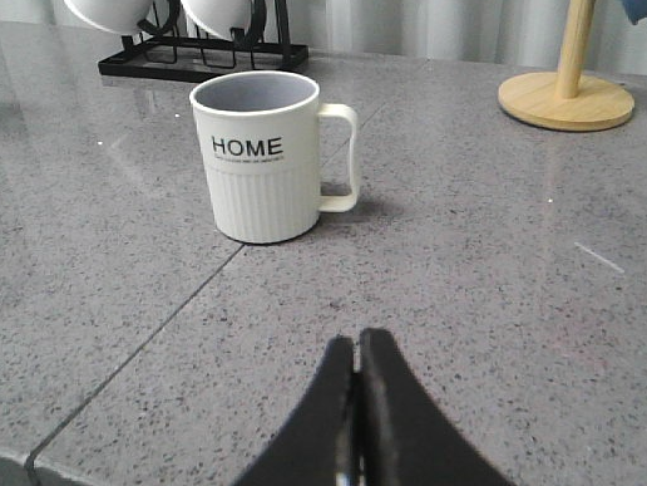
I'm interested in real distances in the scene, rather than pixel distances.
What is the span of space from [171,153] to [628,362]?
41.1cm

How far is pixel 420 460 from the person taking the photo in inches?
2.90

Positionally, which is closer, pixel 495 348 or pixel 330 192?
pixel 495 348

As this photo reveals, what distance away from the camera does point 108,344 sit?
34.9 centimetres

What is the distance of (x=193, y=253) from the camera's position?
0.423 meters

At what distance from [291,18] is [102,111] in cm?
30.6

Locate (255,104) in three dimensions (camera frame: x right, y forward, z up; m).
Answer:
(-0.047, 0.426, 0.096)

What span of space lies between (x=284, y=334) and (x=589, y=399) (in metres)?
0.160

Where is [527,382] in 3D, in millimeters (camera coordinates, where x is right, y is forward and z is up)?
(101, 308, -69)

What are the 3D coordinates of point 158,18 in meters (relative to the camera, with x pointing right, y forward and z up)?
(-0.195, 0.730, 0.265)

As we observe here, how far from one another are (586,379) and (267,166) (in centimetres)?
21.6

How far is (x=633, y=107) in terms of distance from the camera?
1.883ft

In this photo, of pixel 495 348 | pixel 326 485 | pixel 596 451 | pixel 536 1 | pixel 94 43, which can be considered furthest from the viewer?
pixel 94 43

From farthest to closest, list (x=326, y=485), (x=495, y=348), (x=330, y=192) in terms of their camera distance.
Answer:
(x=330, y=192) > (x=495, y=348) > (x=326, y=485)

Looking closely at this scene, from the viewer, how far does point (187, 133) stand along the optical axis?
601mm

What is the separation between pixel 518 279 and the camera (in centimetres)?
37.8

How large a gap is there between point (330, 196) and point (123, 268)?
0.485 ft

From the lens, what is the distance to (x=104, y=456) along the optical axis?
0.287 metres

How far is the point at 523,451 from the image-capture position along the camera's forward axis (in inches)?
10.85

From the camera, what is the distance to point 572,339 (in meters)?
0.332

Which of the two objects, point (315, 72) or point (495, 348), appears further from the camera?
point (315, 72)

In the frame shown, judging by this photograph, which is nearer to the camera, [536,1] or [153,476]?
[153,476]

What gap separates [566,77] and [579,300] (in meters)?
0.306
